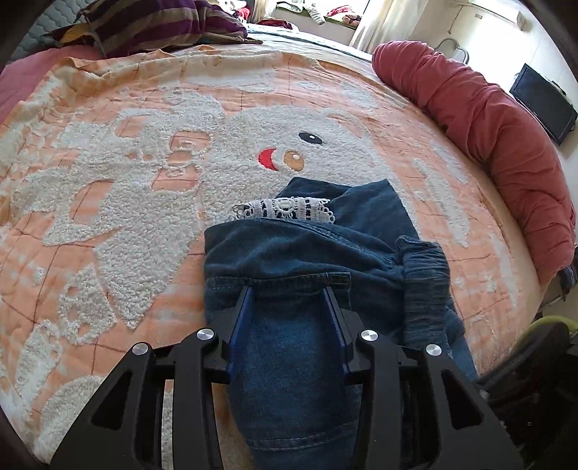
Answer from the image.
As for the peach bedspread at [119, 202] and the blue denim pants at [307, 249], the farther away is the peach bedspread.
Comparing point [265, 245] and point [258, 422], the smaller distance from the camera belongs to point [258, 422].
Point [362, 91] has a depth from the camera of 46.5 cm.
Taking depth into account, the blue denim pants at [307, 249] and the peach bedspread at [119, 202] are 17.1 cm apart.
Point [105, 154] appears at a camera distance of 17.9 cm.
The depth at point [336, 275] is 11.6 cm.
